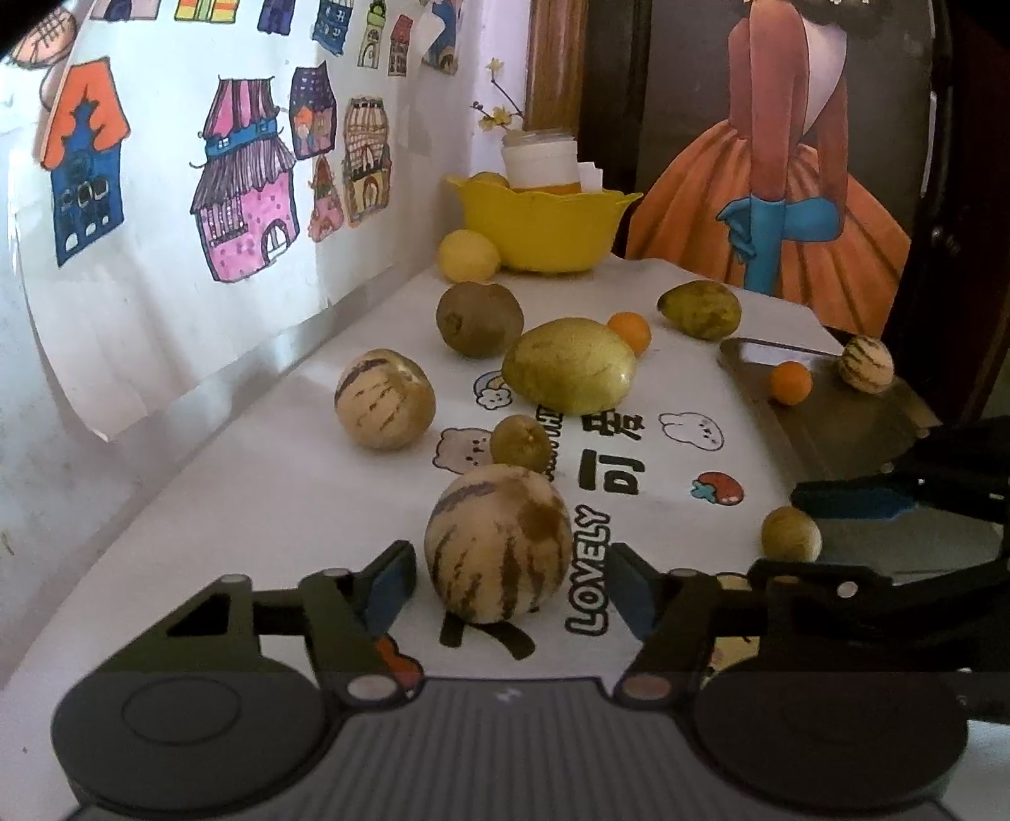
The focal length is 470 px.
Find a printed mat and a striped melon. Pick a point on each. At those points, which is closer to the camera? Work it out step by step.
Printed mat: at (638, 499), depth ~ 20.9 cm
Striped melon: at (499, 540), depth ~ 13.1 cm
Depths: 13.1 < 20.9
Closer: striped melon
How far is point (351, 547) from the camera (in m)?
0.171
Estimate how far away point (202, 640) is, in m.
0.063
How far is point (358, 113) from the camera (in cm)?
27.1
